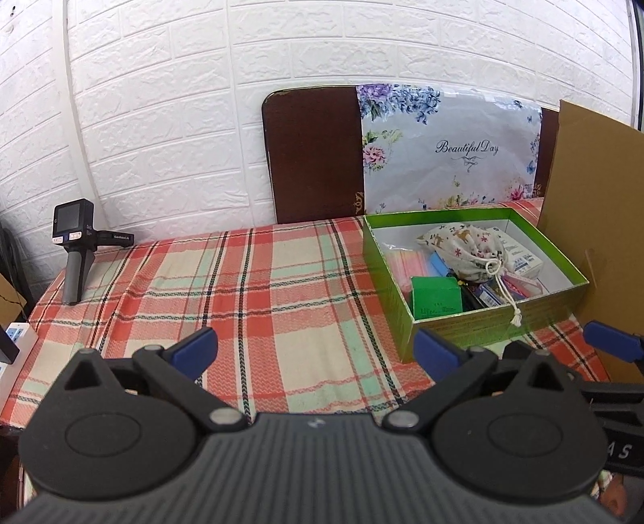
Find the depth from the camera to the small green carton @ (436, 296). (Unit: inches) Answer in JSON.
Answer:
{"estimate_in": 12.1}
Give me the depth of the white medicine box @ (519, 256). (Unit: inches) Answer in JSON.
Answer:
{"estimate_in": 14.7}
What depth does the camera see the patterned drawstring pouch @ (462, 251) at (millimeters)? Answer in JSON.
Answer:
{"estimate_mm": 326}
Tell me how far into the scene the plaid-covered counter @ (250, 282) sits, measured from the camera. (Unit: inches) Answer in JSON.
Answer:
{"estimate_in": 16.8}
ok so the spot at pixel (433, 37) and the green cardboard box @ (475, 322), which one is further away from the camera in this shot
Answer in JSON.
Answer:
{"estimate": "spot at pixel (433, 37)"}
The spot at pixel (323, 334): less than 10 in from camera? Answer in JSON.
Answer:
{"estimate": false}
